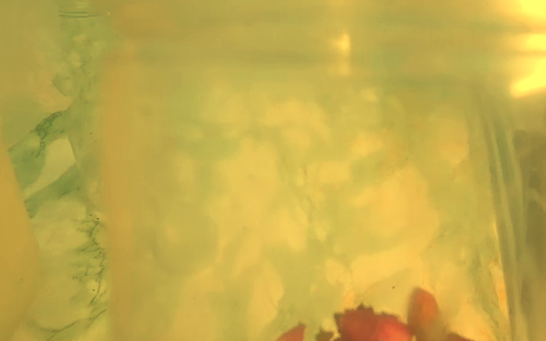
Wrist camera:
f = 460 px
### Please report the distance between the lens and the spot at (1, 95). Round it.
19 centimeters

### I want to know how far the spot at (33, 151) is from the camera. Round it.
47 centimeters

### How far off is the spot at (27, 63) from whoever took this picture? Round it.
20 centimeters

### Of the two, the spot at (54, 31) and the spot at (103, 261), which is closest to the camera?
the spot at (54, 31)

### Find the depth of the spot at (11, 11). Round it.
20 centimeters

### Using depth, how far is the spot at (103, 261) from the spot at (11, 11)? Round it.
22 centimeters

